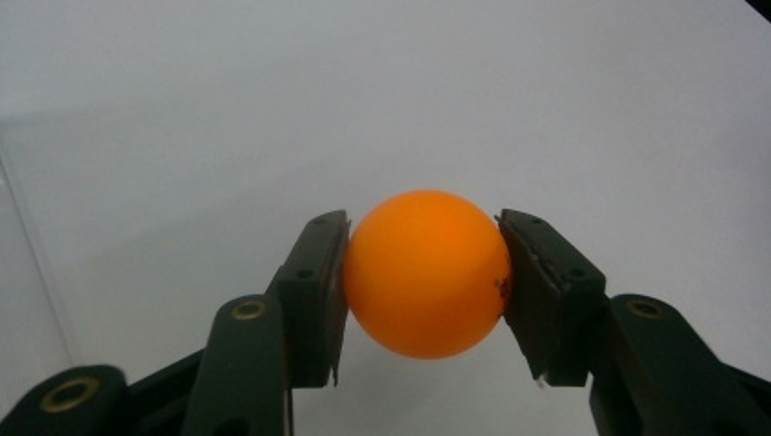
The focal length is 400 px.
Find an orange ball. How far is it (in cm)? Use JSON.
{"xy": [426, 264], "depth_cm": 7.9}
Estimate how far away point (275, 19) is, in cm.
21.9
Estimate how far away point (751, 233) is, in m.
0.244
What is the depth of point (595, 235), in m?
0.212
